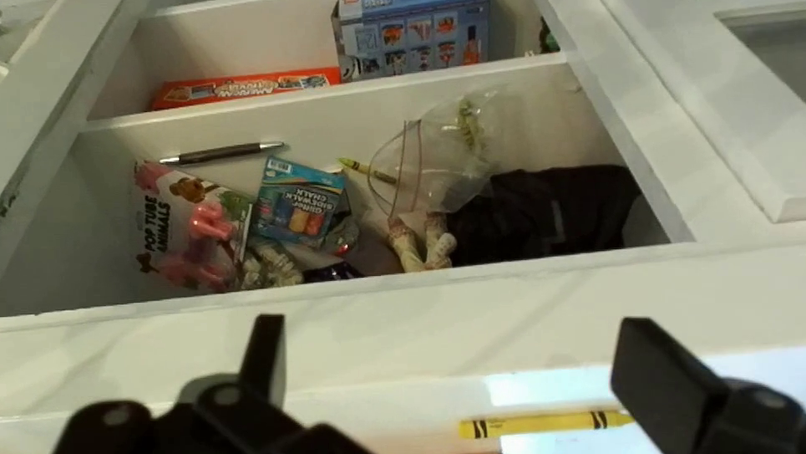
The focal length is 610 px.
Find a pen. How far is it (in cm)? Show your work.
Location: (220, 152)
Edge pixels: (161, 163), (284, 143)
Apparent span = √((284 - 161)² + (163 - 143)²) = 125 px
Actual span ≈ 13.8 cm
Depth = focal length · actual span / apparent span = 610 · 13.8 / 125 = 67.3 cm
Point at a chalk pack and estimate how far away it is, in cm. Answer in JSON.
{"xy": [300, 200], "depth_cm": 67.2}
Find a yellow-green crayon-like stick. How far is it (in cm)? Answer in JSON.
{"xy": [367, 170], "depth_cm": 66.7}
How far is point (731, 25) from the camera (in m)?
0.53
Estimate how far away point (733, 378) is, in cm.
29.4
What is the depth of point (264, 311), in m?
0.34
